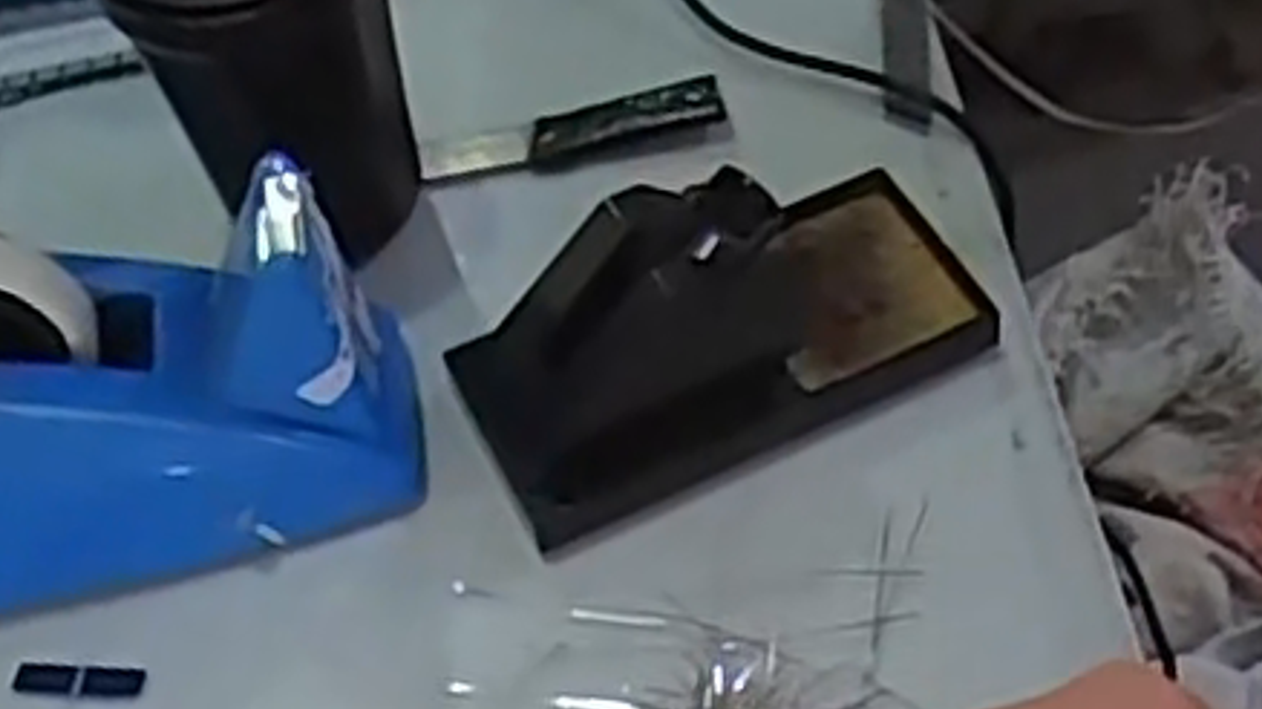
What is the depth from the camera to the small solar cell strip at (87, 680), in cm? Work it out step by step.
Edges: (12, 678), (145, 685)
True size across the line of sight ≈ 3.8 cm
Size in the image = sqrt((145 - 12)^2 + (685 - 678)^2) = 133 px
Focal length ≈ 1770 px
Distance from the camera = focal length * true size / size in the image = 1770 * 3.8 / 133 = 50.6 cm
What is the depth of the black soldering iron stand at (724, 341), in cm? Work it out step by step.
Edges: (477, 432), (930, 223)
True size across the line of sight ≈ 15.1 cm
Size in the image = sqrt((930 - 477)^2 + (432 - 223)^2) = 499 px
Distance from the camera = focal length * true size / size in the image = 1770 * 15.1 / 499 = 53.6 cm
